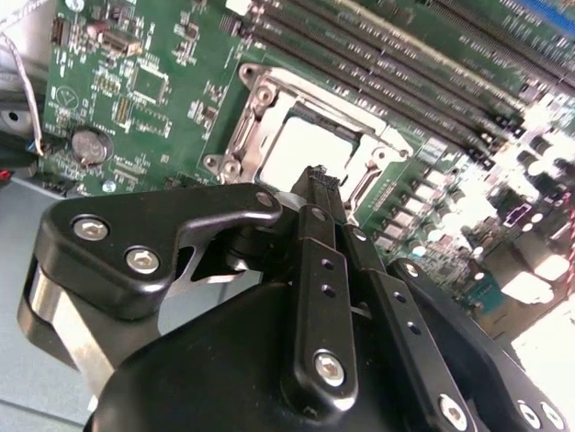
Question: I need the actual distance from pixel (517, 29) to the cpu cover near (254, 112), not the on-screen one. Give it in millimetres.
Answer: ~131 millimetres.

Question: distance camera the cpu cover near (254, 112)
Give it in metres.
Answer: ~0.191 metres.

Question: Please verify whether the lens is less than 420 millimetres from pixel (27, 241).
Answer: Yes.

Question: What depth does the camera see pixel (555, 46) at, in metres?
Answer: ~0.169 metres.

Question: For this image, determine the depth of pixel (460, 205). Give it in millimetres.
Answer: ~208 millimetres.

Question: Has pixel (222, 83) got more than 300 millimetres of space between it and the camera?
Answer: No.

